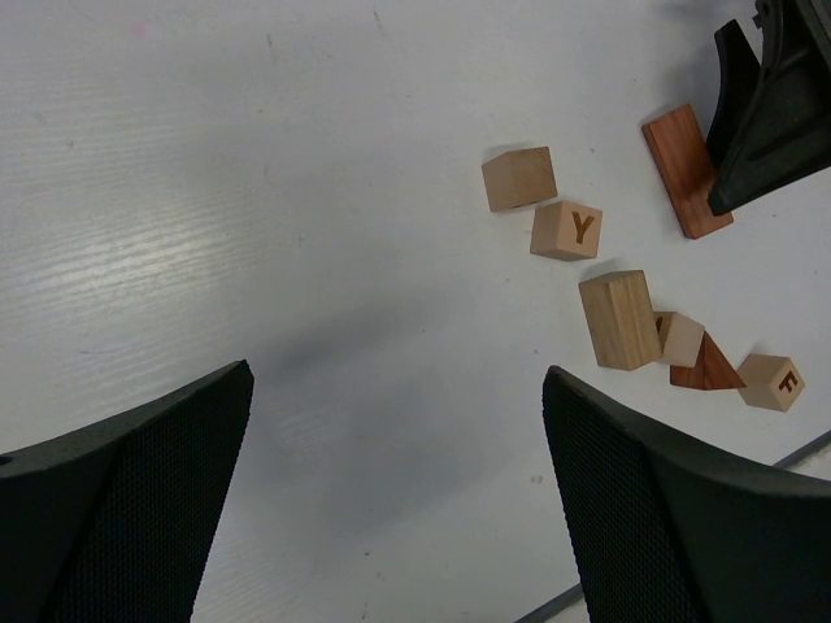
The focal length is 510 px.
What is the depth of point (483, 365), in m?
0.32
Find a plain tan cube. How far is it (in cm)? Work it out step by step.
Pixel: (517, 175)
Edges: (486, 185), (552, 171)
Size in the image = √((552 − 486)² + (185 − 171)²) = 67 px
Real size ≈ 3.9 cm
Depth = focal length × real size / size in the image = 510 × 3.9 / 67 = 29.7 cm
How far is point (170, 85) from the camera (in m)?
0.25
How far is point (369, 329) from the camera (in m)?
0.29
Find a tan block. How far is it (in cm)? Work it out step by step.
Pixel: (774, 383)
Edges: (767, 408), (773, 356)
Size in the image = √((773 − 767)² + (408 − 356)²) = 52 px
Real size ≈ 3.9 cm
Depth = focal length × real size / size in the image = 510 × 3.9 / 52 = 38.2 cm
